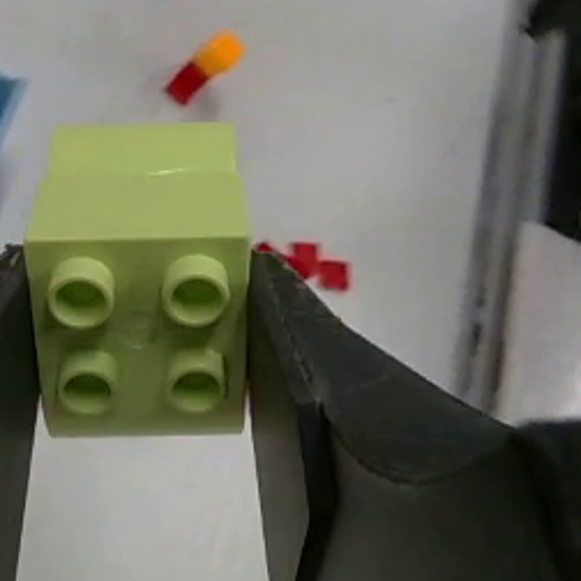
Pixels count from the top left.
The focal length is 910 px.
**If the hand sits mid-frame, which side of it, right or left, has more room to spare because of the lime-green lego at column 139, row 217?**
right

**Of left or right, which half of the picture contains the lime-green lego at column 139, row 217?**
left

